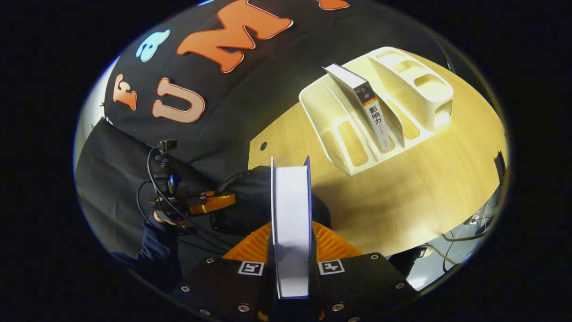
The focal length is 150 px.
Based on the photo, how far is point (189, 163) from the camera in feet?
3.074

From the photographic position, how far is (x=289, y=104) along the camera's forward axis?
2.320ft

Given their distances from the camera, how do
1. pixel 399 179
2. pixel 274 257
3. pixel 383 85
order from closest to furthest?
1. pixel 274 257
2. pixel 399 179
3. pixel 383 85

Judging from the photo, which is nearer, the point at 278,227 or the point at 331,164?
the point at 278,227

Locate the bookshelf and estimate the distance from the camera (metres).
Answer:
(351, 151), 0.390 metres

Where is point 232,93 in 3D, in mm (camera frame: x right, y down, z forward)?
(-239, -344, 568)

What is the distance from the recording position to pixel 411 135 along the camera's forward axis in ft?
0.876

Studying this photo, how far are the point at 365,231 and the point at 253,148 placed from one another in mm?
777

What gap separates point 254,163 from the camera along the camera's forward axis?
2.600 feet

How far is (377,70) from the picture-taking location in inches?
10.75

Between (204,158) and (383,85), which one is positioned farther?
(204,158)

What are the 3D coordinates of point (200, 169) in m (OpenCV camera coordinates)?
(-0.650, 0.072, 0.972)

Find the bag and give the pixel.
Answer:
[250, 197]

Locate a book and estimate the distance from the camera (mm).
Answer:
(373, 117), 217 mm

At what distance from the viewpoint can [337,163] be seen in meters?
0.318

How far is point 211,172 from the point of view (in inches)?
39.70

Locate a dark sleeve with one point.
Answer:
(154, 238)

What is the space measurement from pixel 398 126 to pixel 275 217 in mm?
295

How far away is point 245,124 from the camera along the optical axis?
2.579 ft

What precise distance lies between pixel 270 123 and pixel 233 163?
46.4 centimetres

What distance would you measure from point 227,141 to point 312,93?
2.267 feet
